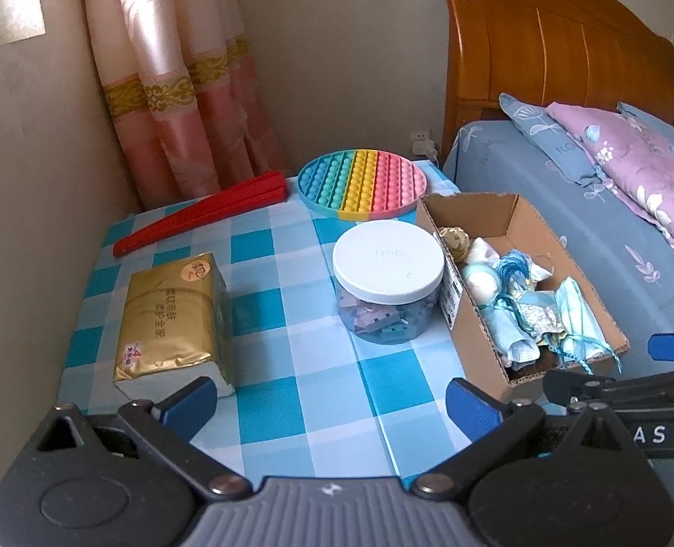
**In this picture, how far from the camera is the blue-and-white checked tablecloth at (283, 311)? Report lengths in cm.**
35.8 centimetres

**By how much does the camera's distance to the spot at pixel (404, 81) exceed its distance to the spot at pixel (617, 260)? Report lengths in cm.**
54.5 centimetres

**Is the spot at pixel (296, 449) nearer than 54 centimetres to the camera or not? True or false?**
true

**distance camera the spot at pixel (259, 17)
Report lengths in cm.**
85.3 centimetres

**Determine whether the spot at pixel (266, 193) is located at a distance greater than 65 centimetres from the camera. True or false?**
false

